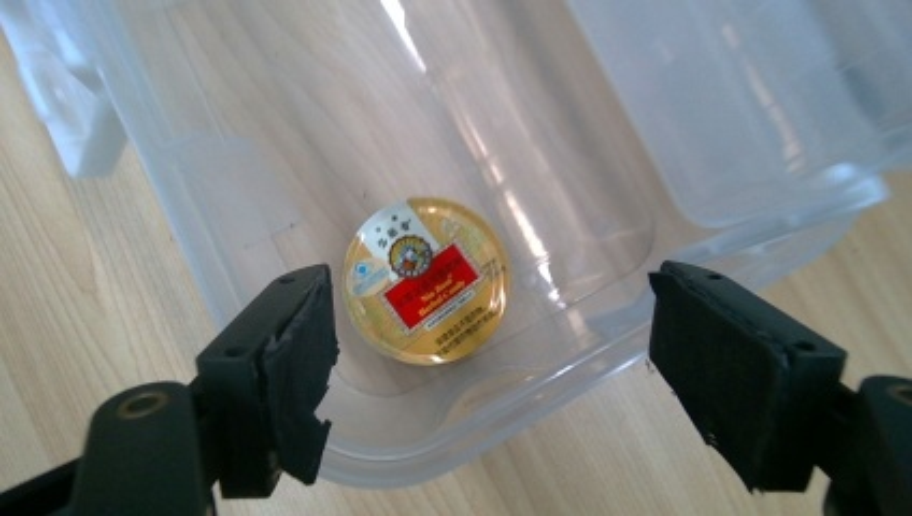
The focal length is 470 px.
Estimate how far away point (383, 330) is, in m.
0.193
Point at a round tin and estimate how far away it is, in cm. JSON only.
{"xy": [426, 282], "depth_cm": 19.4}
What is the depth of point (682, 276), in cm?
9.0
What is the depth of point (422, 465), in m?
0.205
